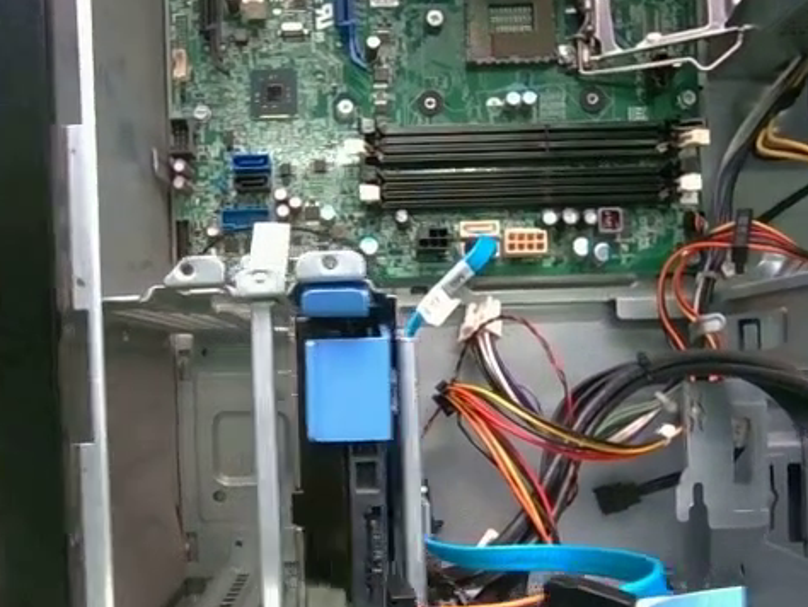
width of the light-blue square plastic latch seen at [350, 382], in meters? That'd be about 0.022 m.
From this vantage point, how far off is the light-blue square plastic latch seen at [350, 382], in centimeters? Maybe 17.1 cm.
